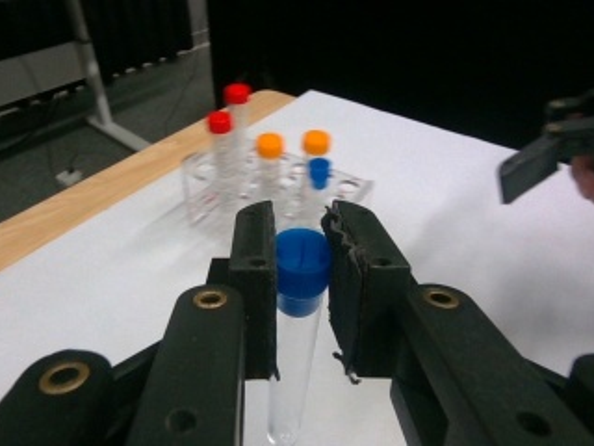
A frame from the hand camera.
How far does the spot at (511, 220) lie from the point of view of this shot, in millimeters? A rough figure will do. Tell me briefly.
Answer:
The distance from the camera to the spot at (511, 220) is 437 mm.
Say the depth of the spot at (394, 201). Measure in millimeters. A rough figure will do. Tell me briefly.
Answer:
The estimated depth of the spot at (394, 201) from the camera is 453 mm.
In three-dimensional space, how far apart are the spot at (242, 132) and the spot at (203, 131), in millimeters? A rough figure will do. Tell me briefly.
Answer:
The distance of the spot at (242, 132) from the spot at (203, 131) is about 244 mm.
